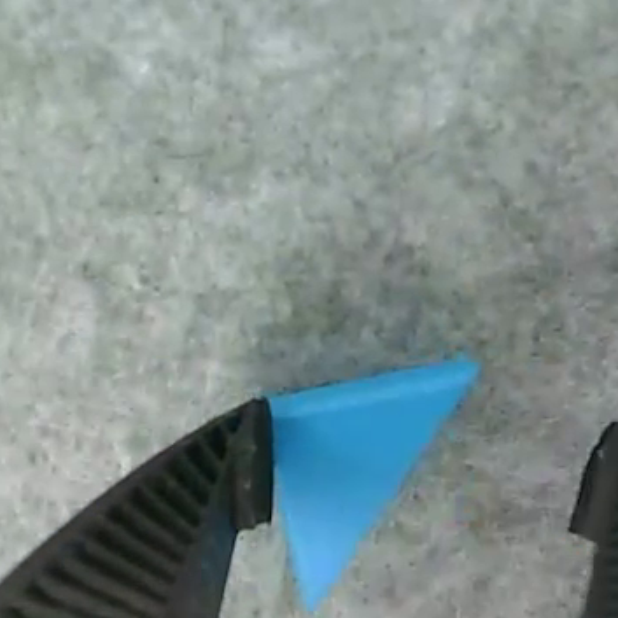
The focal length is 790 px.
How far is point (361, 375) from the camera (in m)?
0.127
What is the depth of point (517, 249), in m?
0.124
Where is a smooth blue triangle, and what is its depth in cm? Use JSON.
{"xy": [351, 438], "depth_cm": 11.9}
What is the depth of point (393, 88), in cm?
11.7
